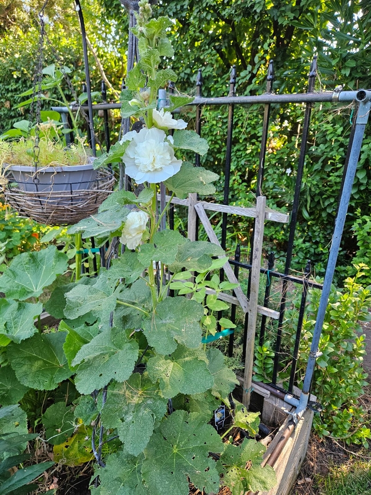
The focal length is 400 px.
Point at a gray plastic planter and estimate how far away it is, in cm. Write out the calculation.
Position in the image: (54, 178)
Edge pixels: (14, 178), (95, 177)
Apparent size = √((95 - 14)² + (178 - 177)²) = 81 px
Physical size ≈ 25.6 cm
Depth = focal length × physical size / apparent size = 400 × 25.6 / 81 = 126.4 cm
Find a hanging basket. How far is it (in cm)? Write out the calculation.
Position in the image: (57, 192)
Edge pixels: (4, 194), (111, 190)
Apparent size = √((111 - 4)² + (194 - 190)²) = 107 px
Physical size ≈ 33.7 cm
Depth = focal length × physical size / apparent size = 400 × 33.7 / 107 = 126.0 cm
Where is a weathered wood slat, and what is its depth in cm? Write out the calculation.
Position in the image: (254, 297)
Edge pixels: (245, 405), (261, 196)
Apparent size = √((261 - 245)² + (405 - 196)²) = 210 px
Physical size ≈ 79.1 cm
Depth = focal length × physical size / apparent size = 400 × 79.1 / 210 = 150.7 cm
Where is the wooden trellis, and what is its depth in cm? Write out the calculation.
Position in the image: (228, 269)
Edge pixels: (226, 205), (248, 404)
Apparent size = √((248 - 226)² + (404 - 205)²) = 200 px
Physical size ≈ 77.4 cm
Depth = focal length × physical size / apparent size = 400 × 77.4 / 200 = 154.8 cm
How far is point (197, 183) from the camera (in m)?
0.926
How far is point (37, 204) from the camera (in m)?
1.210
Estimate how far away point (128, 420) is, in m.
0.974
